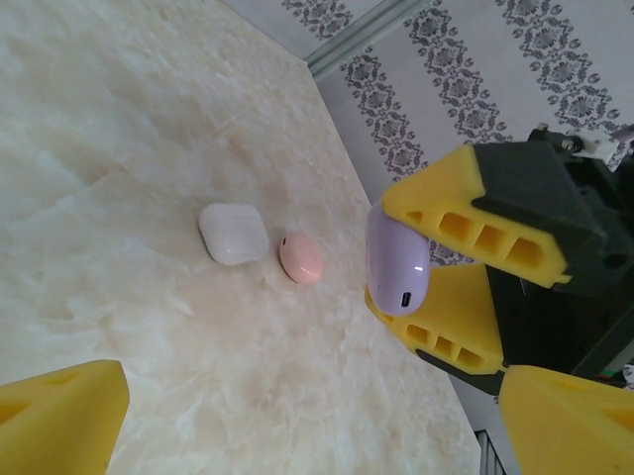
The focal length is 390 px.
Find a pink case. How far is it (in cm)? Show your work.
Location: (300, 256)
Endpoints: (289, 232), (312, 283)
Apparent size = √((312 − 289)² + (283 − 232)²) = 56 px
Real size ≈ 4.9 cm
Distance from the camera = focal length × real size / apparent size = 390 × 4.9 / 56 = 34.1 cm
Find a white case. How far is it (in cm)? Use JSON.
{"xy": [234, 235], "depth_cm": 26.8}
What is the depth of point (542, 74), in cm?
59.4
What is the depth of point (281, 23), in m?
0.610
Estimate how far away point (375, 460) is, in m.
0.335
